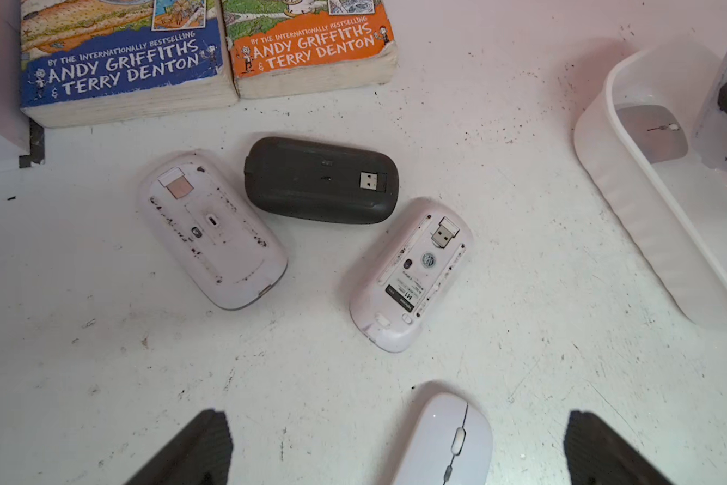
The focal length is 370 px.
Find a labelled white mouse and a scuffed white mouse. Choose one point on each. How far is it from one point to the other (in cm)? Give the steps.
Labelled white mouse: pixel (408, 274), depth ≈ 26.1 cm
Scuffed white mouse: pixel (213, 227), depth ≈ 24.2 cm
Offset in the image plane ≈ 13.3 cm
Depth offset = 26.1 − 24.2 = 1.9 cm
Total distance = √(offset in the image plane² + depth offset²) = √(13.3² + 1.9²) = 13.4 cm
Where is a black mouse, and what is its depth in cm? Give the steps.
Location: (320, 181)
Edge pixels: (244, 170), (398, 193)
Apparent span = √((398 − 244)² + (193 − 170)²) = 156 px
Physical span ≈ 11.1 cm
Distance = focal length × physical span / apparent span = 370 × 11.1 / 156 = 26.3 cm
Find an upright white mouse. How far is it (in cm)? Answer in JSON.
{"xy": [433, 477], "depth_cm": 22.7}
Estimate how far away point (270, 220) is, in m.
0.277
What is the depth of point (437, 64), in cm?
35.3
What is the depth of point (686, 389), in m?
0.309
